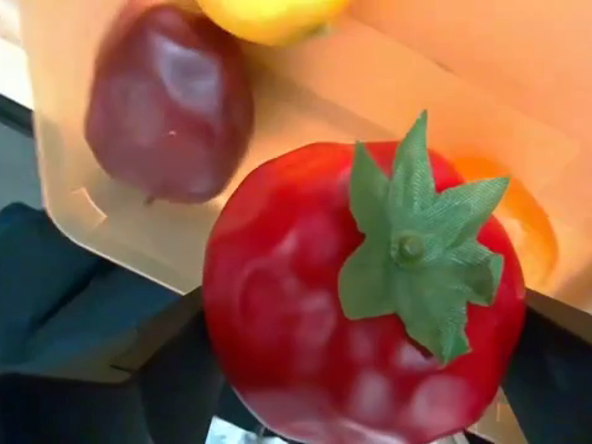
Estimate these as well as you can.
Where in the image can you see the red tomato? Not visible? Then just say NOT_FOUND.
(329, 307)
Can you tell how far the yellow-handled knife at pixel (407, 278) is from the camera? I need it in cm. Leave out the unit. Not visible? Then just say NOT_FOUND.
NOT_FOUND
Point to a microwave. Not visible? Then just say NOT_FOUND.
NOT_FOUND
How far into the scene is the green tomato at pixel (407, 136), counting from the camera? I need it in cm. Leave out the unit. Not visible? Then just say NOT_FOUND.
NOT_FOUND
